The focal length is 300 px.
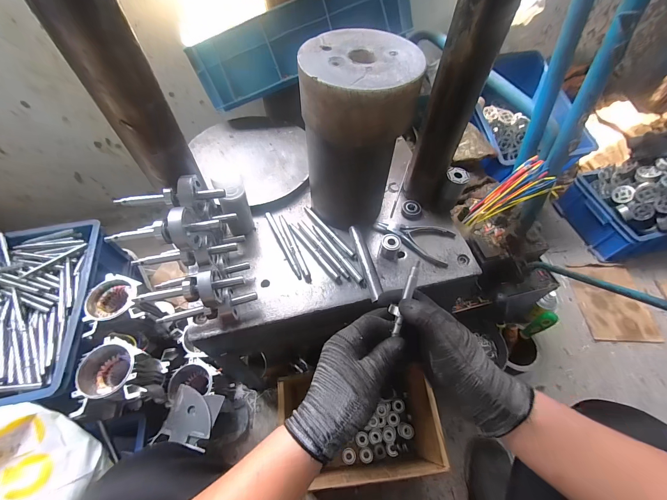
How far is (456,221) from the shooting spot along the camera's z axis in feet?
1.91

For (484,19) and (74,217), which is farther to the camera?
(74,217)

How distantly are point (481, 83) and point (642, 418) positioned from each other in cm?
45.7

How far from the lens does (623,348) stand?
855 millimetres

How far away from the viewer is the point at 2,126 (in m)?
0.82

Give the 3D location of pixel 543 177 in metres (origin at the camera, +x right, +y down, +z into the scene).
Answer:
(0.342, -0.118, 0.480)

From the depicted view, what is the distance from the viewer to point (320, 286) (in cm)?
46.1

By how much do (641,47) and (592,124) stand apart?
0.34 m

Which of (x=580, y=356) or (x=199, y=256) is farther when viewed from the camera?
(x=580, y=356)

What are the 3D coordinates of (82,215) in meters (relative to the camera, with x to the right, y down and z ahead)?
(-0.910, -0.124, 1.070)

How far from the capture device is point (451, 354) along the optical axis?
0.906 ft

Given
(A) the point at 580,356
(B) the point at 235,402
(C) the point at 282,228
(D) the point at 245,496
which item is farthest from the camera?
(A) the point at 580,356

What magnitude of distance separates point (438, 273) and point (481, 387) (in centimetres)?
22.5

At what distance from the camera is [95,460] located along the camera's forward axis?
1.717ft

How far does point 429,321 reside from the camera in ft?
0.96

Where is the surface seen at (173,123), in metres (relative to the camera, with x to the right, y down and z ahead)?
(-0.191, -0.151, 0.352)

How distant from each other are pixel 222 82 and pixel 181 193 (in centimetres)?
35.1

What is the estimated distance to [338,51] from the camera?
34.8 cm

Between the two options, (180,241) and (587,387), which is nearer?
(180,241)

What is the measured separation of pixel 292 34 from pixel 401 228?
42.1cm

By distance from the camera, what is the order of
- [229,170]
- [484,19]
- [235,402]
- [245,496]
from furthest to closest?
[235,402], [229,170], [484,19], [245,496]

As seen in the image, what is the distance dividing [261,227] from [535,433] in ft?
1.48

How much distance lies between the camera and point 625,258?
97.3 cm
